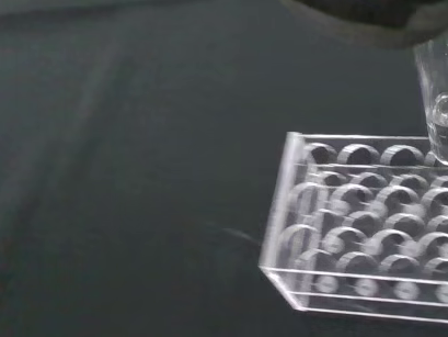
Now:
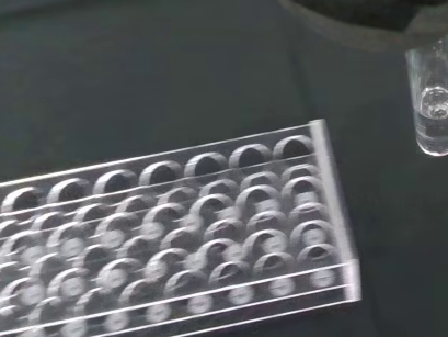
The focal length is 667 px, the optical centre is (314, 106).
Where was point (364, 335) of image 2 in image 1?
out of view
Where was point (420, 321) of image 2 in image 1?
out of view
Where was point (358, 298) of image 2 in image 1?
out of view
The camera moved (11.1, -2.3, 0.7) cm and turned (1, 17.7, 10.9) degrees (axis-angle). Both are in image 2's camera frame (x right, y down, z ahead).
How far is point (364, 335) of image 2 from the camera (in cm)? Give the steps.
In image 1: out of view, so can't triangulate
Depth ≈ 37.6 cm
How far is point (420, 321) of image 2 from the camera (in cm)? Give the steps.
In image 1: out of view, so can't triangulate
Depth ≈ 37.7 cm
